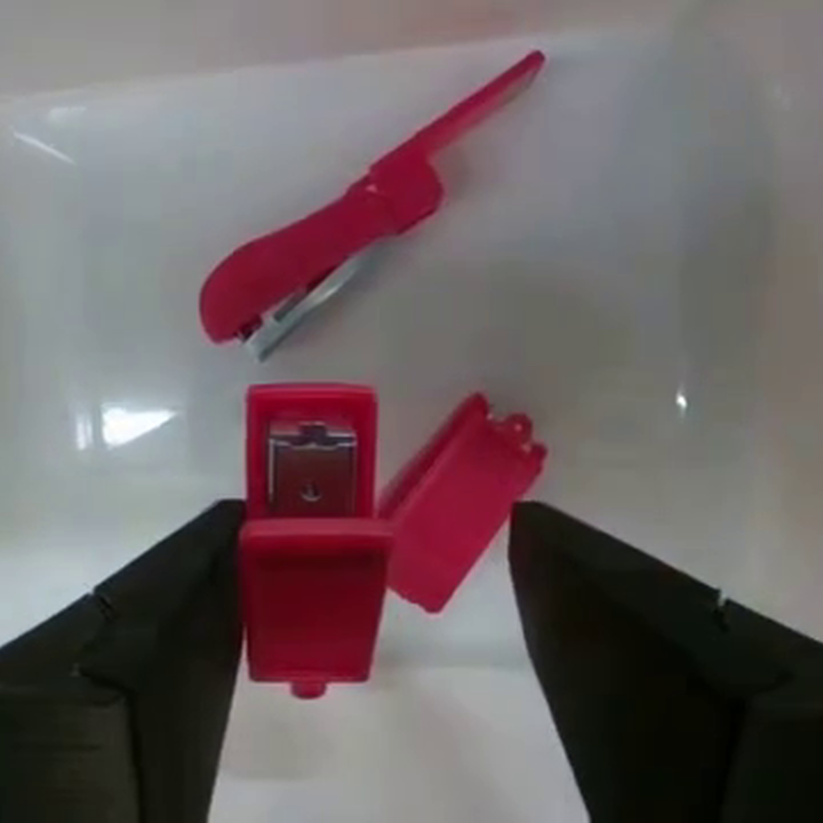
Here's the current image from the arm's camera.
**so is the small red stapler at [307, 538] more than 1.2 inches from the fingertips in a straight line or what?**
no

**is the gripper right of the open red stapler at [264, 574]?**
yes

